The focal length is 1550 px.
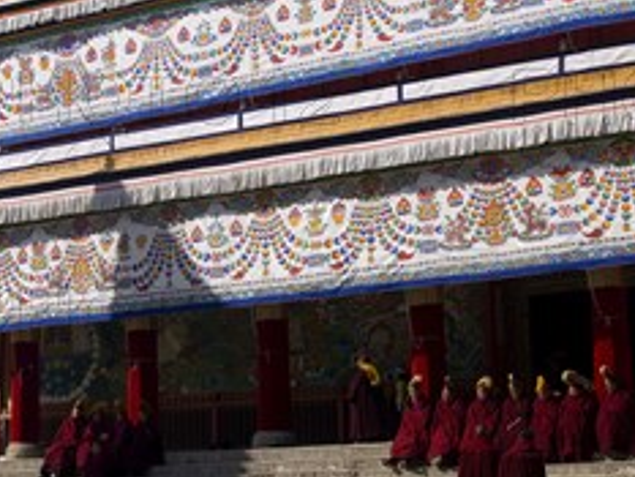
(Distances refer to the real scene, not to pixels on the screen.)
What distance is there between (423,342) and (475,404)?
1.84 meters

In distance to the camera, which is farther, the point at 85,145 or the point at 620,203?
the point at 85,145

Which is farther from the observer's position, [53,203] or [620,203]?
[53,203]

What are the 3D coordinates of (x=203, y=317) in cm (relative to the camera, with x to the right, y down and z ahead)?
(-137, 94, 1846)

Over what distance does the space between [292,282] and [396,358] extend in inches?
82.7

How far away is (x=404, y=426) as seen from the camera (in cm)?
1389

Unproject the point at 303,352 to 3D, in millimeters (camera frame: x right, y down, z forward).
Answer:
(-160, 1300, 17730)

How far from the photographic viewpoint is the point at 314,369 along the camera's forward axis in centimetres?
1762

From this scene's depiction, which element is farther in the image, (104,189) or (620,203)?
(104,189)

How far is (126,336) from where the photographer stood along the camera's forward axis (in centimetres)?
1761

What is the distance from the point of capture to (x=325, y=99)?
16.5 m

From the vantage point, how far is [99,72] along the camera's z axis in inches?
710

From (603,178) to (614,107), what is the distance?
644 mm

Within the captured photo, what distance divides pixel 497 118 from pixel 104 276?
480 cm

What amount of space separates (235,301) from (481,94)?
10.9 feet

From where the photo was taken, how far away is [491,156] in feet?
48.2

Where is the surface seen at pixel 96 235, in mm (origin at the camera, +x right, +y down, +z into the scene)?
(-2434, -29, 17002)

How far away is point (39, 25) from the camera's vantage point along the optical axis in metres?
18.3

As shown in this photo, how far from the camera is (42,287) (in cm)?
1729

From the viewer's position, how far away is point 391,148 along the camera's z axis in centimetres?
1518

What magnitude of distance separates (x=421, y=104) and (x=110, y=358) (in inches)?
236
